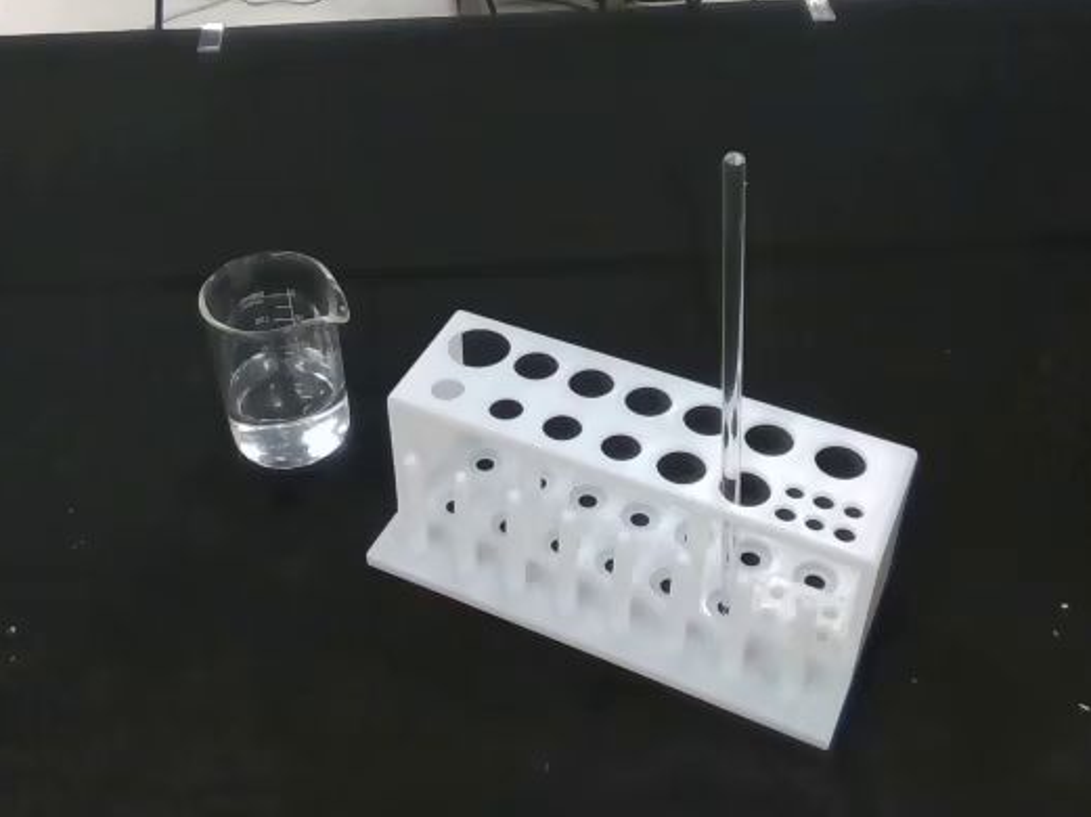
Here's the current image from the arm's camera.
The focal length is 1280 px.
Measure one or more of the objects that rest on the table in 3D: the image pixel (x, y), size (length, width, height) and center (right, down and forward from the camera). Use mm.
1. white test tube rack: [572, 495], [227, 99, 92], [38, 49, 600] mm
2. glass beaker: [273, 321], [70, 68, 97], [-139, -22, 667] mm

